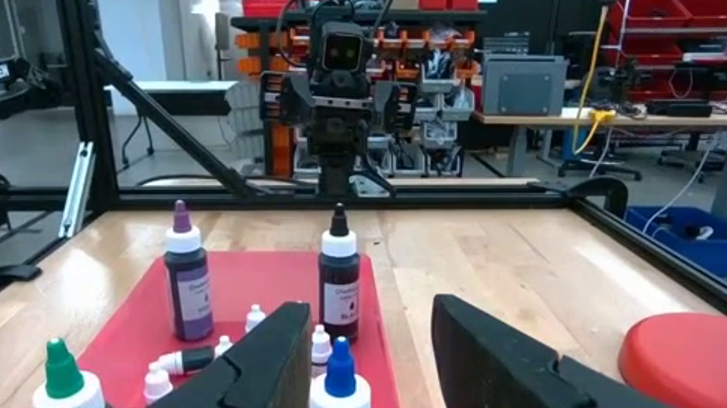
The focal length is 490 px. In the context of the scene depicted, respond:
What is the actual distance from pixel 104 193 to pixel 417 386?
0.566 meters

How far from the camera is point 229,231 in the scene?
652mm

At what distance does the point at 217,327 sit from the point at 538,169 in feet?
10.701

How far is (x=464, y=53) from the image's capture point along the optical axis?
2034 mm

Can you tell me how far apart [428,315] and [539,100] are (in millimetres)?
1808

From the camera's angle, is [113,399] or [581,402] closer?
[581,402]

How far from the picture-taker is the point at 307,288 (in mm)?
507

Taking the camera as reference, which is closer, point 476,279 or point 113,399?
point 113,399

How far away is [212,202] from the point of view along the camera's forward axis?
0.738 metres

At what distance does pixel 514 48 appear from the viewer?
3.228 m

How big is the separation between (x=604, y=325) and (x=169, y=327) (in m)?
0.395

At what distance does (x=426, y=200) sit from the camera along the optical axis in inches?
30.15

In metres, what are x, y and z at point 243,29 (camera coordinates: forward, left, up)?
(2.070, 0.515, 0.739)

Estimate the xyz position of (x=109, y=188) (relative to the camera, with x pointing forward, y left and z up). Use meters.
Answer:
(0.704, 0.382, 0.023)

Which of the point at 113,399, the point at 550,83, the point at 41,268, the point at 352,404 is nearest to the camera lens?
the point at 352,404

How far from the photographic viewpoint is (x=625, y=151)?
148.65 inches

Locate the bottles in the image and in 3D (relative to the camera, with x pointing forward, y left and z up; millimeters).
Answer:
(336, 280), at (391, 23, -62)

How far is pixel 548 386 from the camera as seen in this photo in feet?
0.219
